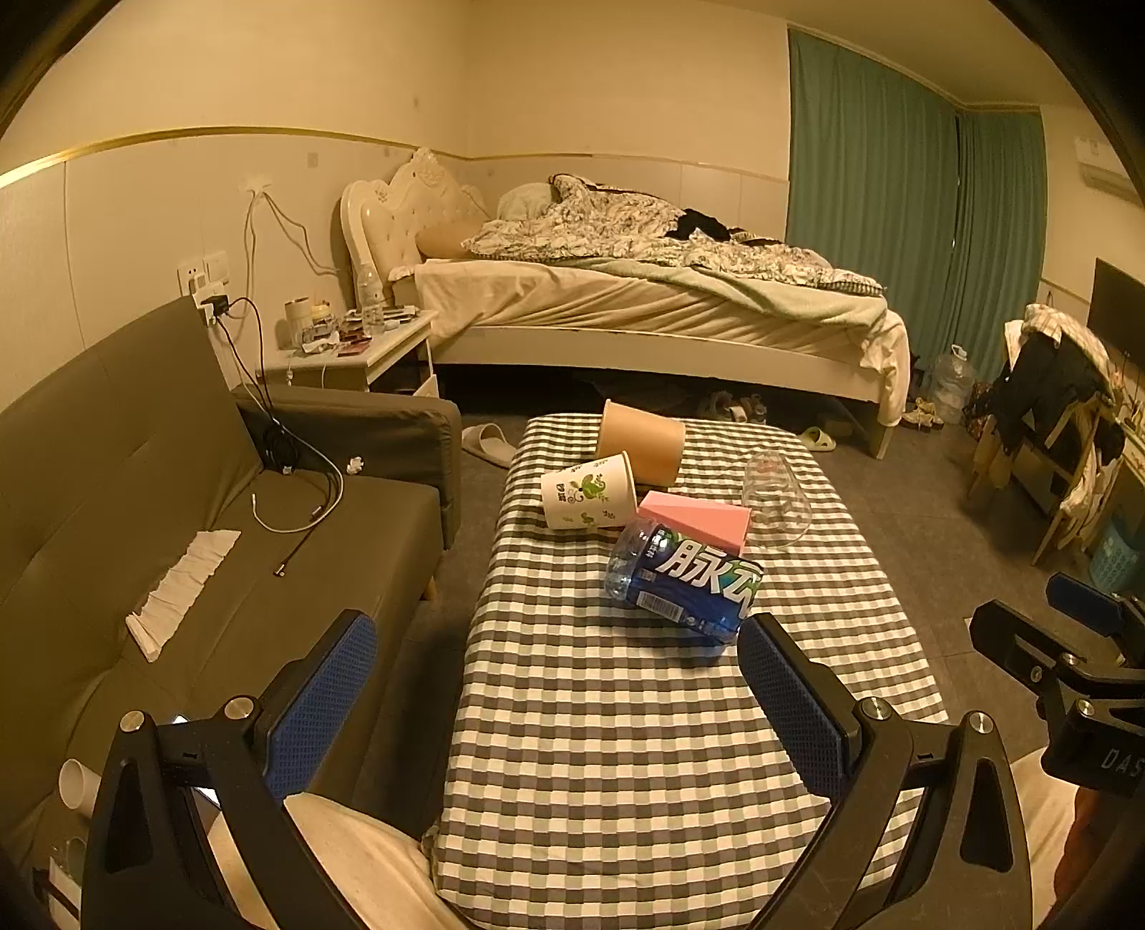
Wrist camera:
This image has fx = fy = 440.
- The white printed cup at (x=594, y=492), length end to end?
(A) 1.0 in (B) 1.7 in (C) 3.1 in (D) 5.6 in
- C
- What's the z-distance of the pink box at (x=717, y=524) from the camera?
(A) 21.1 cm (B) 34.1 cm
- B
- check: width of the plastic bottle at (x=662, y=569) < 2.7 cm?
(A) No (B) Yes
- A
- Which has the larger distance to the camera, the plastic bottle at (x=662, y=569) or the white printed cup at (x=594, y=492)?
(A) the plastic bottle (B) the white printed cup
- B
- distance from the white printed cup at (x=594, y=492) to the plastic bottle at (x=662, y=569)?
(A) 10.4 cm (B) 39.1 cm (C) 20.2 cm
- A
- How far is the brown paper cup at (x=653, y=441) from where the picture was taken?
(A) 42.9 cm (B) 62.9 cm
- A
